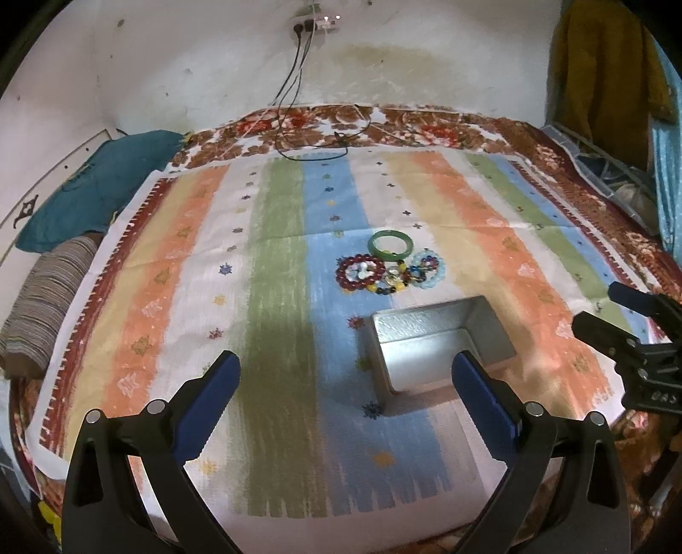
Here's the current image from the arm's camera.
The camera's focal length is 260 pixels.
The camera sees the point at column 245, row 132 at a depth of 31.1 in.
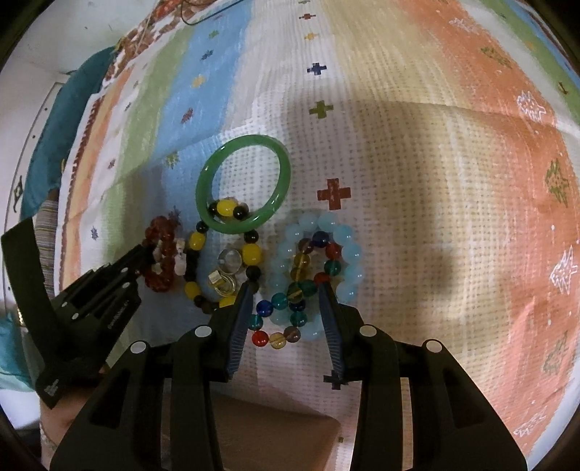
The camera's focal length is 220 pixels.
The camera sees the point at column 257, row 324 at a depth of 5.0 in.
